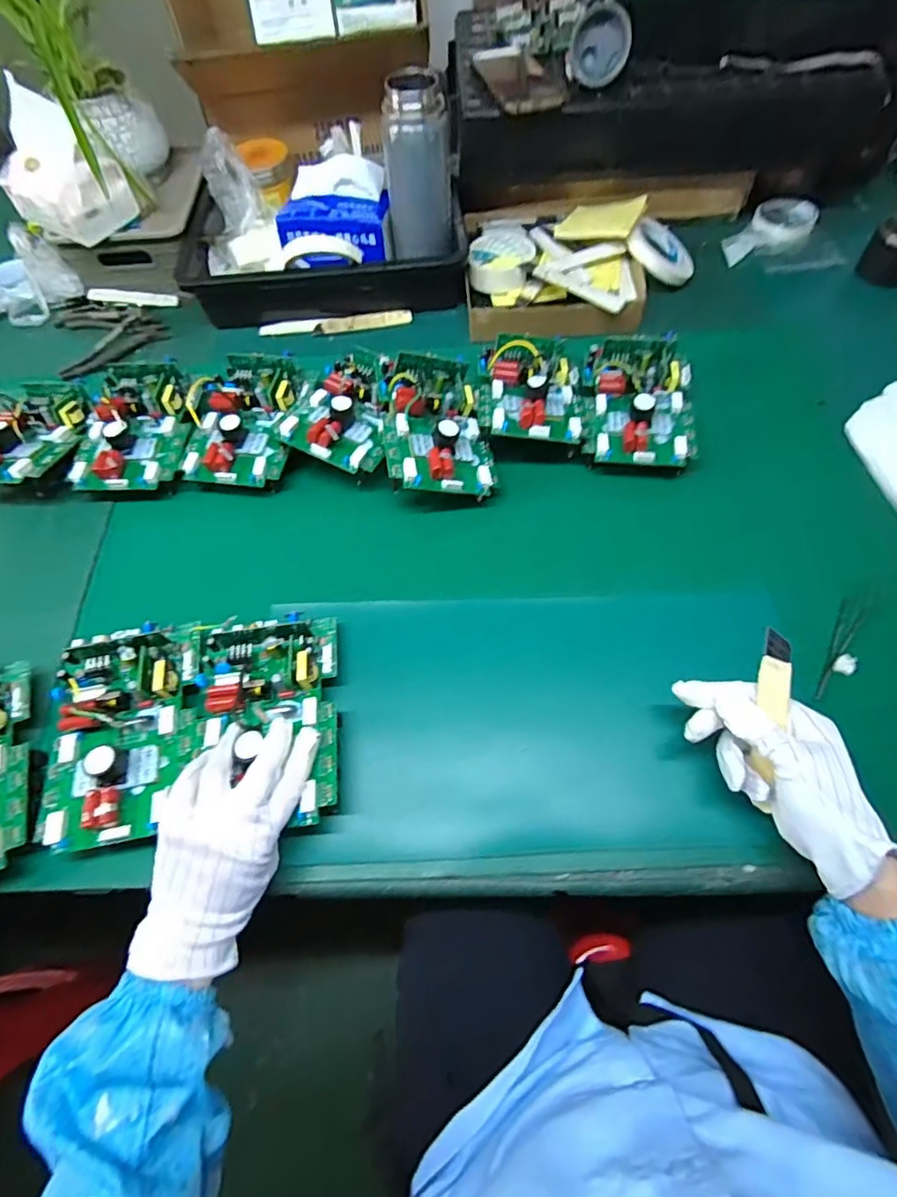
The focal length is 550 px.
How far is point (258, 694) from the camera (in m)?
0.419
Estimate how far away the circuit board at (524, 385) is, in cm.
59.2
